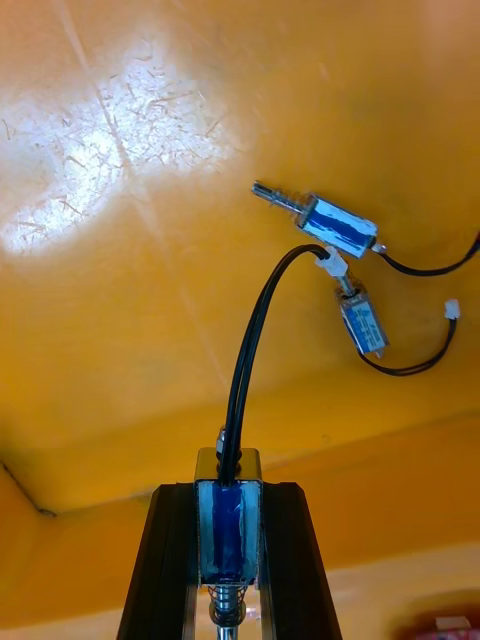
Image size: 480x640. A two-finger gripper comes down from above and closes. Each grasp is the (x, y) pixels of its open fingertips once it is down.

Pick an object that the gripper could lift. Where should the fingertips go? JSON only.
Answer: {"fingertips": [[294, 308], [399, 172]]}

